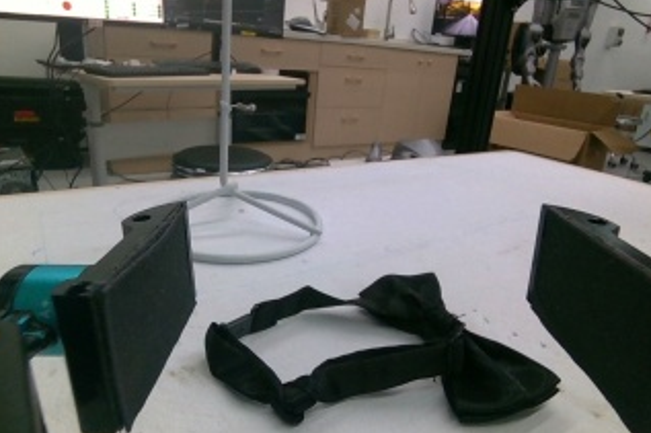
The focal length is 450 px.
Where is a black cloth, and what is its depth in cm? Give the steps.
Location: (498, 384)
Opposite edges: (206, 350), (508, 347)
Apparent span = sqrt((508 - 206)^2 + (350 - 347)^2) = 302 px
Real span: about 13.4 cm
Depth = focal length * real span / apparent span = 450 * 13.4 / 302 = 20.0 cm
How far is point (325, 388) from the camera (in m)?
0.18
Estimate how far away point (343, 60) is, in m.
3.20
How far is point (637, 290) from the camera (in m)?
0.07
